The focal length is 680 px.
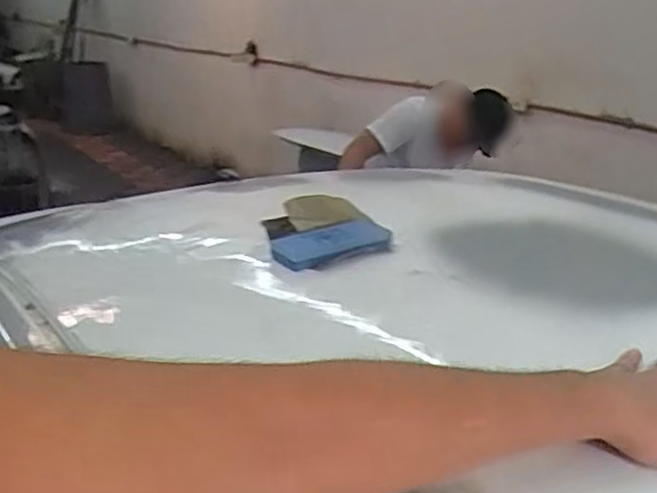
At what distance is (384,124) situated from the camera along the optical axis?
223.9 centimetres

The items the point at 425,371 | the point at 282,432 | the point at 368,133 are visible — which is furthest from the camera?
the point at 368,133

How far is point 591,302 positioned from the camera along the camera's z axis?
0.725 m

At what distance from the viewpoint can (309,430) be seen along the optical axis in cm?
33.0

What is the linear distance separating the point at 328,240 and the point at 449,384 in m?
0.427

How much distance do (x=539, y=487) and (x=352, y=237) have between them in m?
0.416

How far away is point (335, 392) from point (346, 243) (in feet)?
1.545

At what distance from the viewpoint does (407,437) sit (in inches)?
13.80

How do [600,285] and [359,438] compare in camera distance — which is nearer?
[359,438]

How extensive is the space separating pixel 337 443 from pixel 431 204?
0.845m

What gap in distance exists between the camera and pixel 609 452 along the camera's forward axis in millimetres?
463

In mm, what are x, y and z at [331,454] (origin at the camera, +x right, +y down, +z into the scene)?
(1, 103, 335)

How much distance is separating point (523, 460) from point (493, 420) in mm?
95

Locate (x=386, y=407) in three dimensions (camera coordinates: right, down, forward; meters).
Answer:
(0.030, 0.083, 0.350)

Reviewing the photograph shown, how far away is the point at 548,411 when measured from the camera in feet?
1.361

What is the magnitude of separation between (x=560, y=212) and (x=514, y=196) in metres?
0.097

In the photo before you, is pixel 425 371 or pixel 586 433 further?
pixel 586 433

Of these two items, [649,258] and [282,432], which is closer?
[282,432]

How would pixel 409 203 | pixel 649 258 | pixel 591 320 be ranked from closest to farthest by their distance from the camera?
pixel 591 320, pixel 649 258, pixel 409 203

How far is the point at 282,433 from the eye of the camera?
1.053 ft

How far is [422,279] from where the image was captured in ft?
2.513

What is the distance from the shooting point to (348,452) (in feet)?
1.106

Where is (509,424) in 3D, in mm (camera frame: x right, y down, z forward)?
(105, 103, 393)
